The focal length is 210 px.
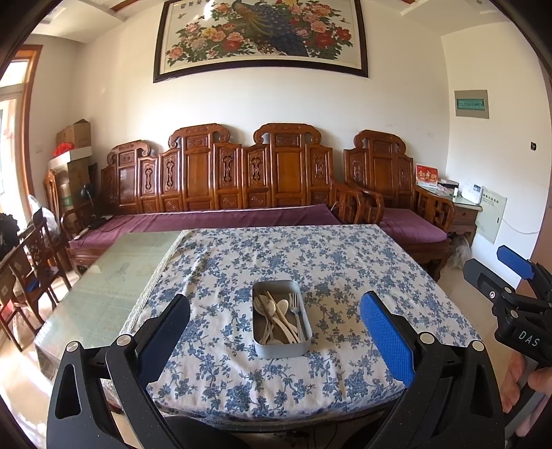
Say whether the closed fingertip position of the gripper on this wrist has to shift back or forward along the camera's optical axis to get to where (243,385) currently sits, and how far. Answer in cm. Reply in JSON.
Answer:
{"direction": "forward", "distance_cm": 20.6}

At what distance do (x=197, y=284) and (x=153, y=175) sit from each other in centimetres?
136.0

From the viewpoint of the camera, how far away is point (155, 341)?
0.241 feet

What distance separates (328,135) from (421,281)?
135.0cm

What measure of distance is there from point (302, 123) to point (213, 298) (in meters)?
1.460

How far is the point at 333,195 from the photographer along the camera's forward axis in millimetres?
1567

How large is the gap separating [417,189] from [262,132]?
140.0 cm

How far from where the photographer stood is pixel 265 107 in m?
1.441

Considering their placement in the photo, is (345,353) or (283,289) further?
(283,289)

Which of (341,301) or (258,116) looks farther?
(258,116)

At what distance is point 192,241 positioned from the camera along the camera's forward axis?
0.879 meters

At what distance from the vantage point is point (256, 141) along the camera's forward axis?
1511mm

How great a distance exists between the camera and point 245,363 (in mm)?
383

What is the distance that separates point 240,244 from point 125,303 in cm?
50.4

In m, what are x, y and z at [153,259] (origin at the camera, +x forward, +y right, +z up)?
(0.734, -0.482, -0.098)

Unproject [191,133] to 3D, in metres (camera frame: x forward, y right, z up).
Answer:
(1.449, -0.669, 0.804)

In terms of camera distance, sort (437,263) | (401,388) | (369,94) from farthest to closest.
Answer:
(369,94) > (437,263) > (401,388)

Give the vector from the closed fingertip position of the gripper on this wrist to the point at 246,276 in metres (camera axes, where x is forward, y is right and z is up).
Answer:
(0.535, -0.093, -0.097)

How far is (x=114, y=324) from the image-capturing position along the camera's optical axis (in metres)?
0.429

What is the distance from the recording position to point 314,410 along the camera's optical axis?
291 mm

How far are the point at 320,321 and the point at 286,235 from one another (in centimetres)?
49.5

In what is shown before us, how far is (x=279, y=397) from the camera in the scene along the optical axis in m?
0.314

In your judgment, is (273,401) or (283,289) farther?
(283,289)

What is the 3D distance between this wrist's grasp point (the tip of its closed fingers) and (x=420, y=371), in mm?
96

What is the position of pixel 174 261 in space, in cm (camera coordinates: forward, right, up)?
(72.8, -38.0, -10.1)

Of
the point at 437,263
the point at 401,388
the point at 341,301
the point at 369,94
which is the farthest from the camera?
the point at 369,94

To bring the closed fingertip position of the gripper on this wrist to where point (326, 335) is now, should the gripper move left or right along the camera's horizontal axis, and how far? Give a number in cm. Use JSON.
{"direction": "right", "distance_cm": 12.1}
